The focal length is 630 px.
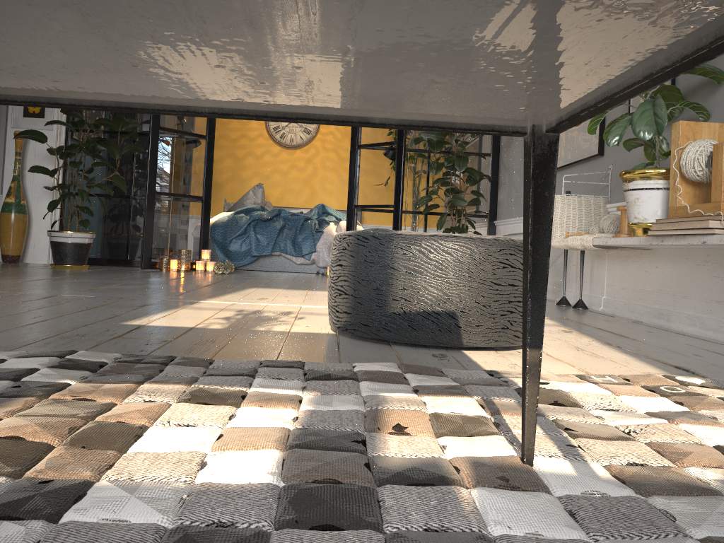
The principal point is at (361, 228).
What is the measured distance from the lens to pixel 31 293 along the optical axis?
2.87 metres

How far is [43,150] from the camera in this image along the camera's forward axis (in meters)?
5.52

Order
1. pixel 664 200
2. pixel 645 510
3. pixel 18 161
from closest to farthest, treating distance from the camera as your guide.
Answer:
1. pixel 645 510
2. pixel 664 200
3. pixel 18 161

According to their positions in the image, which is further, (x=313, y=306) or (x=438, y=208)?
(x=438, y=208)

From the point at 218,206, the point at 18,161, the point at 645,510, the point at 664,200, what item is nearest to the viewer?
the point at 645,510

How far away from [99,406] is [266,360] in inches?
18.7

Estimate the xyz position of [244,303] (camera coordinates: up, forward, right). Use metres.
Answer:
(-0.35, 2.90, -0.54)

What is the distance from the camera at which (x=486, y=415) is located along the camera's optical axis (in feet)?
3.46

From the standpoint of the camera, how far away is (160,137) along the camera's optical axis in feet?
17.5

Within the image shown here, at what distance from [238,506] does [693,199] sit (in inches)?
87.2

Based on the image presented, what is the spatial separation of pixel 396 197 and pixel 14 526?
16.1ft

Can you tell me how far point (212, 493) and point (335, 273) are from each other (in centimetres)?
136

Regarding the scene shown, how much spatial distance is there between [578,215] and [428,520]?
305 cm

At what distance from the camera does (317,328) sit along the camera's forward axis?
2174mm

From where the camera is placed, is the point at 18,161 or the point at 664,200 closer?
the point at 664,200

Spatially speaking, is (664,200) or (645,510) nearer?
(645,510)

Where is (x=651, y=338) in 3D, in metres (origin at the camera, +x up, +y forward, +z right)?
(-0.41, 2.36, 1.09)

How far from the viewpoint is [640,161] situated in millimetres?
3170

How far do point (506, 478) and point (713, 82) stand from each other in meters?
2.42

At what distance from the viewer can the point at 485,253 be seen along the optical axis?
182 cm

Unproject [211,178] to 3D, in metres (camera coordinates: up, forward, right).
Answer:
(0.46, 5.72, -1.38)

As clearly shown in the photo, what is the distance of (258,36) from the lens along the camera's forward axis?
0.51 meters

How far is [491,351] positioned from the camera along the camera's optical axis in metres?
1.86
